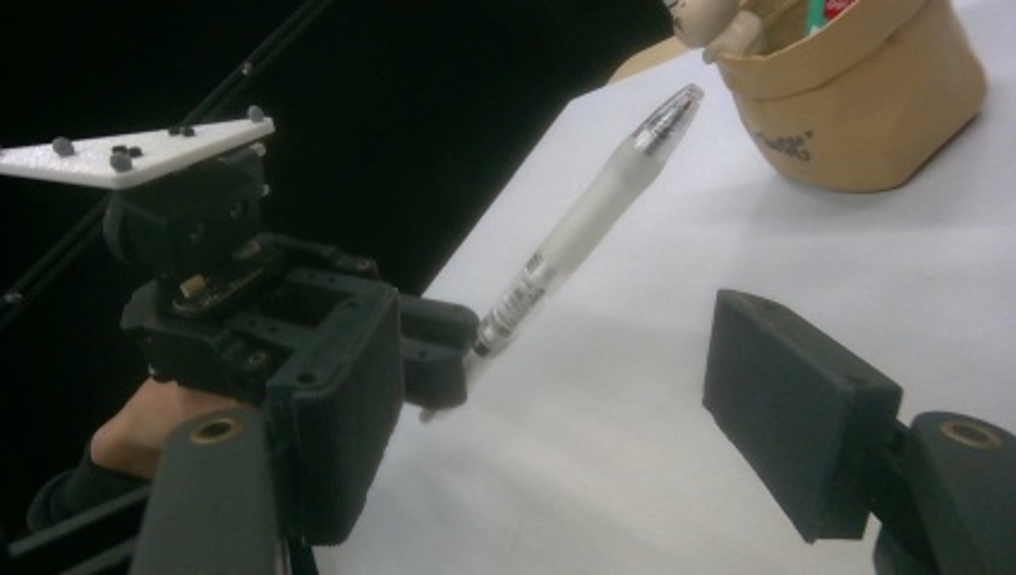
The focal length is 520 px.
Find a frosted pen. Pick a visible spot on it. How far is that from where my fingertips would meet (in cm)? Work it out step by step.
Where the fingertips would meet: pixel (548, 318), depth ≈ 11.2 cm
Frosted pen: pixel (633, 166), depth ≈ 11.8 cm
Ahead = object depth − fingertip depth = 11.8 − 11.2 = 0.6 cm
Right of the fingertips ≈ 2.0 cm
Down from the fingertips ≈ -3.4 cm
Total distance = √(ahead² + right² + down²) = √(0.6² + 2.0² + (-3.4)²) = 4.0 cm
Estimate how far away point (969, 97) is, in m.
0.191
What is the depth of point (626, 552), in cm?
19.1
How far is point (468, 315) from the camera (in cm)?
18.5
